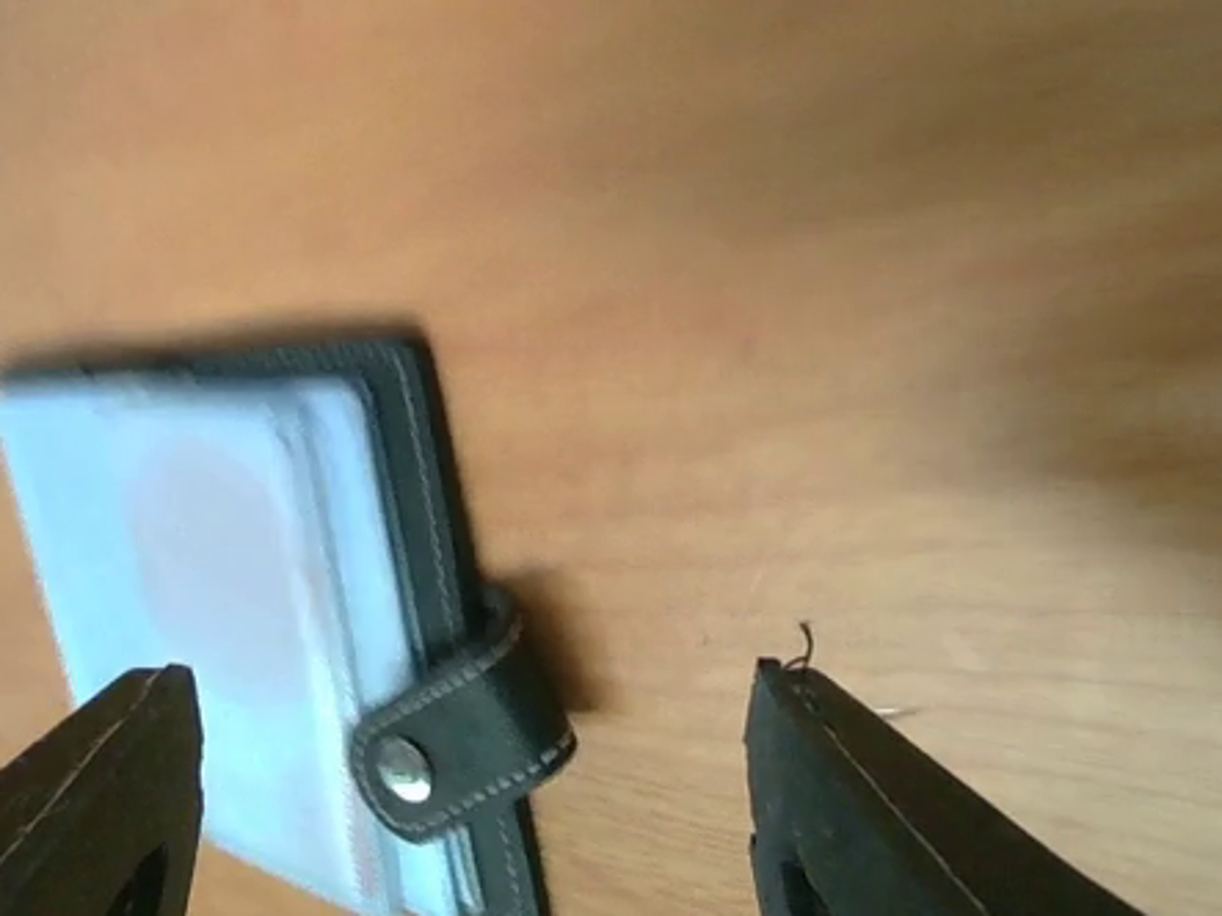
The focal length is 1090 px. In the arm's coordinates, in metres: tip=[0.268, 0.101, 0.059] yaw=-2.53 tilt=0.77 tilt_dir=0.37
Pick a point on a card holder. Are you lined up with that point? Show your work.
Card holder: at (439, 740)
Where the gripper would land if lowered straight down: (775, 525)
Gap right in the picture ≈ -0.042 m
Gap up in the picture ≈ -0.044 m
Picture right, in the arm's axes = (cos(yaw), sin(yaw)) = (cos(-2.53), sin(-2.53)) = (-0.819, -0.574)
Picture up, in the arm's axes = (-sin(yaw), cos(yaw)) = (0.574, -0.819)
Move = gap right × picture right + gap up × picture up = -0.042 × (-0.819, -0.574) + (-0.044) × (0.574, -0.819) = (0.009, 0.060) m
Target = tip + move = (0.268, 0.101) + (0.009, 0.060) = (0.277, 0.161) m
Length of the move = √(0.009² + 0.060²) = 0.061 m
Lined up (within 0.02 m)? 0.061 ≥ 0.02, so no
